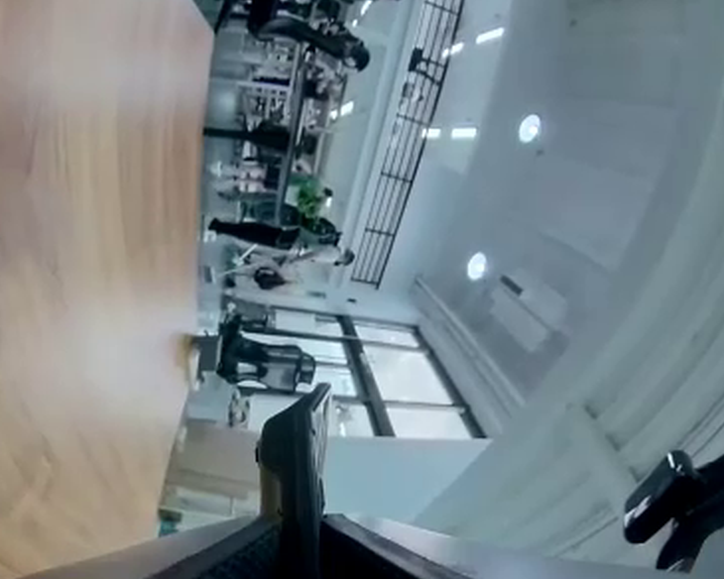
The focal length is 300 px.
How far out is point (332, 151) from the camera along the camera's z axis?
6415mm

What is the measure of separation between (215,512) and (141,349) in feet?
7.576

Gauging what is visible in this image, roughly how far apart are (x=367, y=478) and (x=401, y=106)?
6549 mm

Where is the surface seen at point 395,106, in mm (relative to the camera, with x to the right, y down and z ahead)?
(743, -3575, 5808)

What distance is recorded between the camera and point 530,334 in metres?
5.013

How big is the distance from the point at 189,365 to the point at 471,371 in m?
5.401

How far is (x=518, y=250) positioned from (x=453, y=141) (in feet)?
8.649

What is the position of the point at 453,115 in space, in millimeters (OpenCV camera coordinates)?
(1913, -3555, 6097)

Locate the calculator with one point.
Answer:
(298,520)

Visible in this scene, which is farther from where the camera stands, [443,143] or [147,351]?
[443,143]

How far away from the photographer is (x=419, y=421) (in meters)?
4.430

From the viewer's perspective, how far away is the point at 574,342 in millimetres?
1665

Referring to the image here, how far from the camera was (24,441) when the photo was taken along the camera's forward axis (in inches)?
5.20

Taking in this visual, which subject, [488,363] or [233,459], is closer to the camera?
[233,459]

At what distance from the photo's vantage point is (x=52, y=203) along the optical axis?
0.189 meters

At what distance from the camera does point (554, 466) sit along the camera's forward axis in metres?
1.655

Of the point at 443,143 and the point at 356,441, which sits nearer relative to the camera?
the point at 356,441

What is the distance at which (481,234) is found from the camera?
257.13 inches
